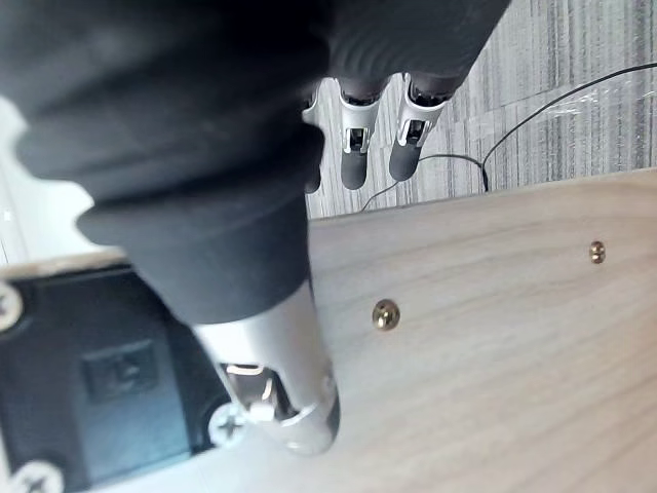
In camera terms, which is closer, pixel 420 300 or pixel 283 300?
pixel 283 300

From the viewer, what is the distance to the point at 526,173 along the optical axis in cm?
72.9

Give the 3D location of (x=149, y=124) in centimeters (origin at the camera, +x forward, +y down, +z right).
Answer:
(4.2, -1.8, -2.3)

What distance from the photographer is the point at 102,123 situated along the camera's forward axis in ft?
0.137

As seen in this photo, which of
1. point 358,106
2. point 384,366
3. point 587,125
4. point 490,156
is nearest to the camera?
point 384,366

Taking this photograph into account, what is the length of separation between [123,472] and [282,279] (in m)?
0.053

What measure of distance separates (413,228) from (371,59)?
0.051 meters

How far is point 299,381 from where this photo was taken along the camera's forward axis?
71 mm

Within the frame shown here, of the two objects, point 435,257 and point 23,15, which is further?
point 435,257

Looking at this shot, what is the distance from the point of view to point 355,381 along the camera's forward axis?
93 mm

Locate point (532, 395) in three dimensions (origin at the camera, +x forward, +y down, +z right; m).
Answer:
(0.123, 0.055, 0.085)

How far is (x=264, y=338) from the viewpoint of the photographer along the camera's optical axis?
0.064 metres

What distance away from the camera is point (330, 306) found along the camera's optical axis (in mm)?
90

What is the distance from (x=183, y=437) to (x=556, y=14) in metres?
0.912

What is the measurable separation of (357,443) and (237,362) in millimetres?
54

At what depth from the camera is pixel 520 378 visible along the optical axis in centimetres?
12.0

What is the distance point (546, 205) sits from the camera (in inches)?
4.85

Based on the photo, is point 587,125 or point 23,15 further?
point 587,125

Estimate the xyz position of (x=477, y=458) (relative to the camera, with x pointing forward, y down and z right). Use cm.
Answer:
(11.4, 7.4, 5.8)

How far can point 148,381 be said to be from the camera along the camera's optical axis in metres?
0.069

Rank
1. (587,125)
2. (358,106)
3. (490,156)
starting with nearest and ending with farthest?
(358,106) → (587,125) → (490,156)

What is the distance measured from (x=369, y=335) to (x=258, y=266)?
0.165ft

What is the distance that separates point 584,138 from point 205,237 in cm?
82.3
